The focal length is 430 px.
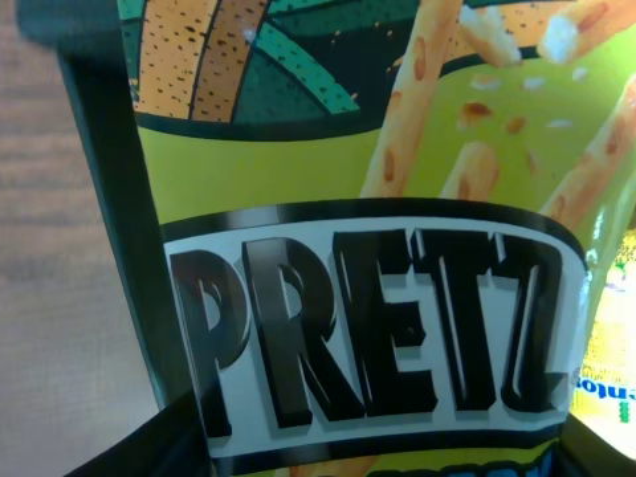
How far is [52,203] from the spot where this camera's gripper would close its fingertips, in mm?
147

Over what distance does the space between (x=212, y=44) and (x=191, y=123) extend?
1.1cm

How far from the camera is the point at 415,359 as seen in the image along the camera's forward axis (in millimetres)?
60

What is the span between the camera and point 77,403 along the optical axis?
193mm

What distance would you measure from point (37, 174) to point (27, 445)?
11.6cm

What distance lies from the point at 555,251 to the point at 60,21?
0.11 m

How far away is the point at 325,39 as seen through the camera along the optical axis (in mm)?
57

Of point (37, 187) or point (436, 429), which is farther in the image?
point (37, 187)

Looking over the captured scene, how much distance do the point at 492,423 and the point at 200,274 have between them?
0.05 metres

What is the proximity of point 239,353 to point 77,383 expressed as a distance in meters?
0.16

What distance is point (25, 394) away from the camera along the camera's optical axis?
0.629 feet

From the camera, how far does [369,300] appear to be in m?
0.06

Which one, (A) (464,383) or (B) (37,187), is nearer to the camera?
(A) (464,383)

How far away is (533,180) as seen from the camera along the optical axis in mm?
57

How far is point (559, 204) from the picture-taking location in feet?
0.19

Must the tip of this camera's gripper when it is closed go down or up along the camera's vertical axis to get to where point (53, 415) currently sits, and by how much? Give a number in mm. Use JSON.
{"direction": "down", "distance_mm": 41}

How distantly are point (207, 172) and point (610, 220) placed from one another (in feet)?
0.20

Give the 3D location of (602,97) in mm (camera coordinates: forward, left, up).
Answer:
(56, -40, 20)

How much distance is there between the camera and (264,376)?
0.06 meters

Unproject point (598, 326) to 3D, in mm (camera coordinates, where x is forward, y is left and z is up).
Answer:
(141, -99, -31)

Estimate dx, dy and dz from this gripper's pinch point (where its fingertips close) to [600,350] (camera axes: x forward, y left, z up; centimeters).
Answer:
(4.8, -9.2, -0.6)

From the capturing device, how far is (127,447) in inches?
2.52

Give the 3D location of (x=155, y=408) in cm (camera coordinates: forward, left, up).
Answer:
(19.5, 7.0, -7.4)

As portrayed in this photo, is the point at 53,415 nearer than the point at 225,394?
No

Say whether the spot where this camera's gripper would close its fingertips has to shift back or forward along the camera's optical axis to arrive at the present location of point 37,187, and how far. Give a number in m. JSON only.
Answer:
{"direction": "forward", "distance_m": 0.082}
